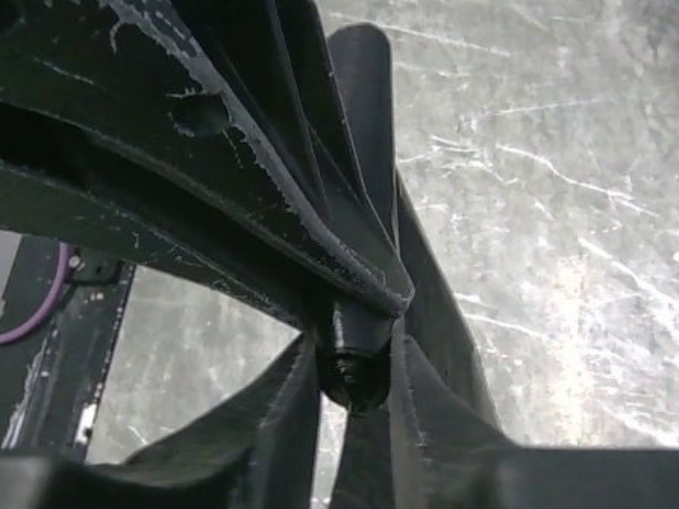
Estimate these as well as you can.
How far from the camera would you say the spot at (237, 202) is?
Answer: 107 mm
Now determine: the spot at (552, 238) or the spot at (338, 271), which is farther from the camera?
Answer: the spot at (552, 238)
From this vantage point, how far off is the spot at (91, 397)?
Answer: 482 mm
